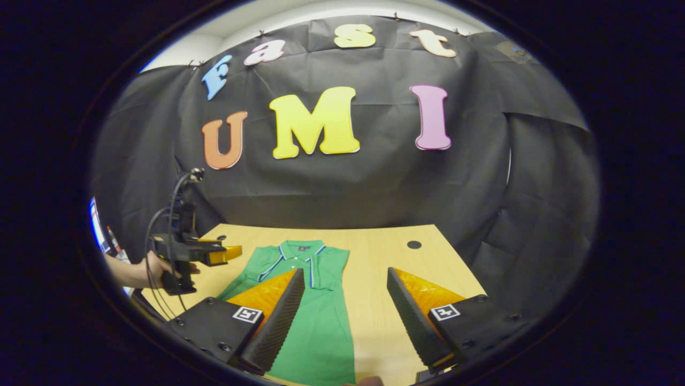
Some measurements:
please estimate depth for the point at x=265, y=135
63 cm

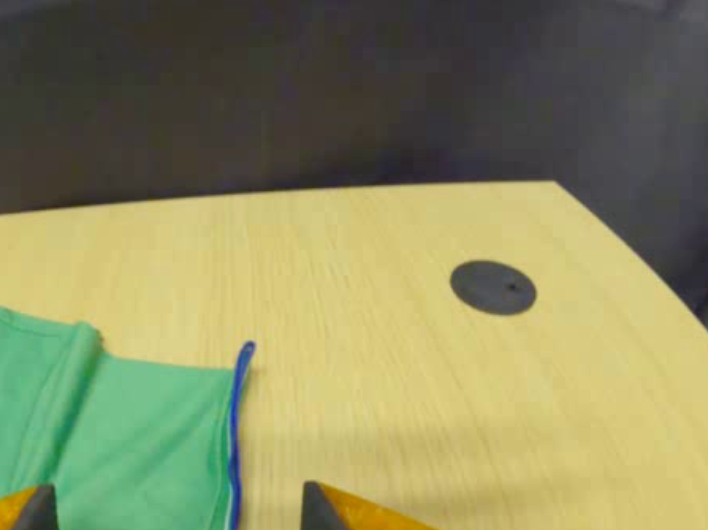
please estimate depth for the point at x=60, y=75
30 cm

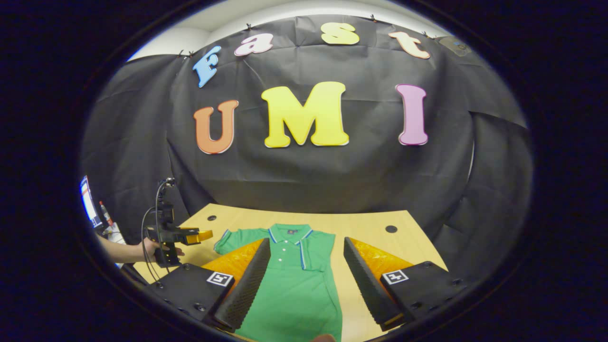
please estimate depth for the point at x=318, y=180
65 cm

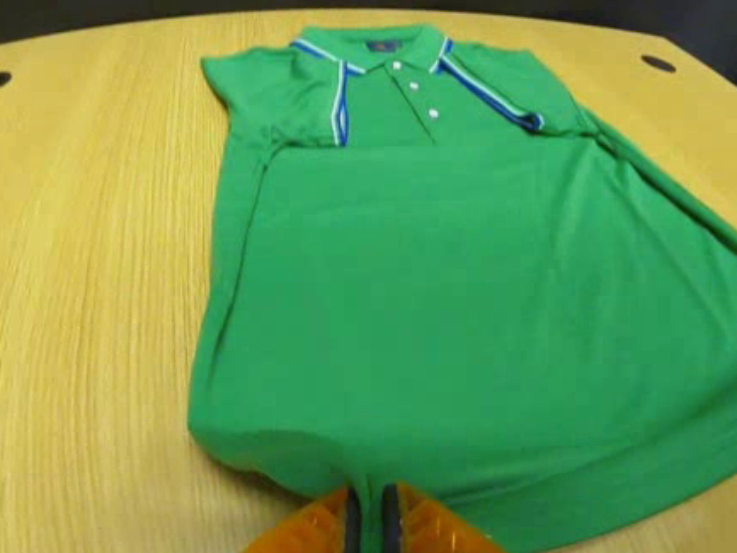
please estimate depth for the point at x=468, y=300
27 cm

